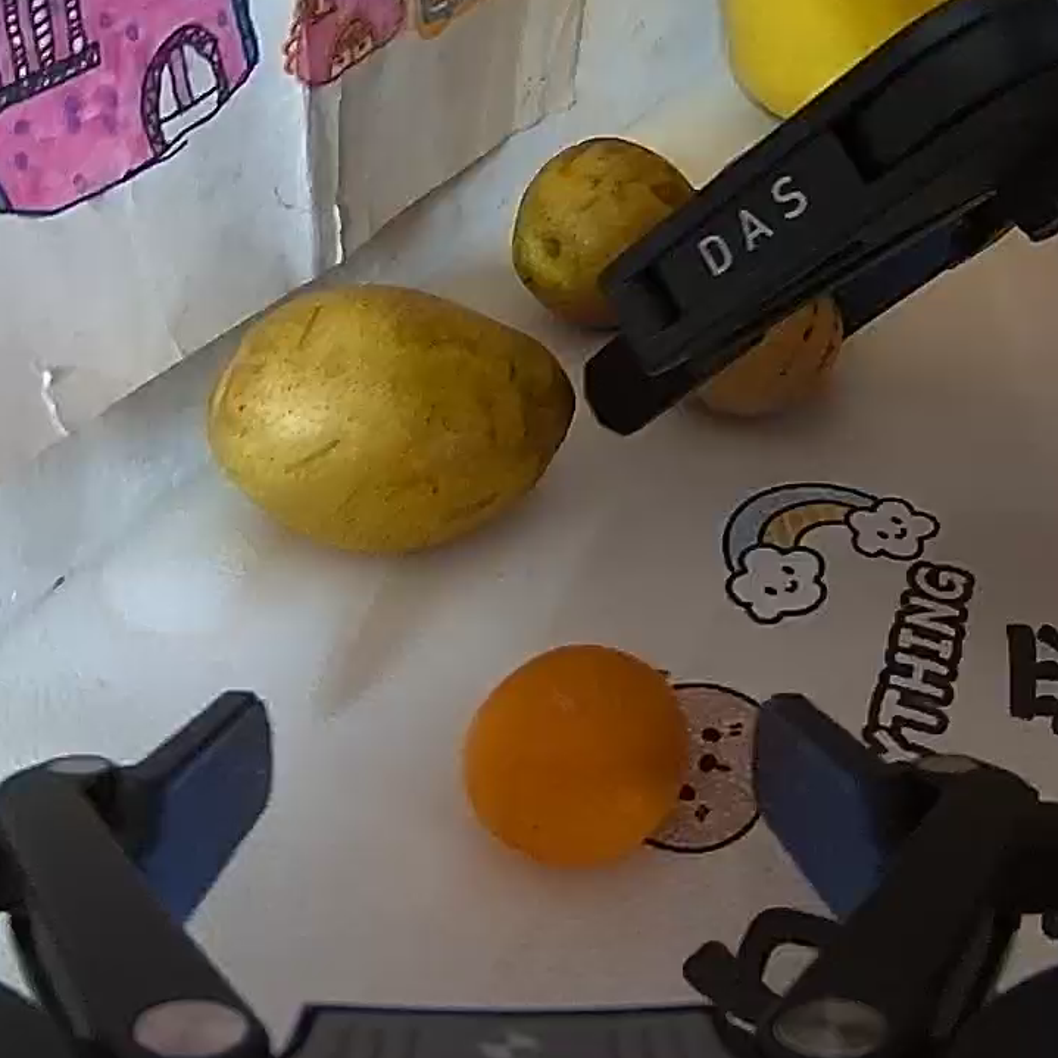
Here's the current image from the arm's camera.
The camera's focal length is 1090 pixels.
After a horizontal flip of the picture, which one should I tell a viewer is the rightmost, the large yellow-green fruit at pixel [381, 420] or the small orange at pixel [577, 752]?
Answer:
the large yellow-green fruit
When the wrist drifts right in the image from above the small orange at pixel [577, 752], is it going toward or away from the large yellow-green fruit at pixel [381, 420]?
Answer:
away from
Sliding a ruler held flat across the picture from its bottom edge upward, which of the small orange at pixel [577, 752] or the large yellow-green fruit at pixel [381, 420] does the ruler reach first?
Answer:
the small orange
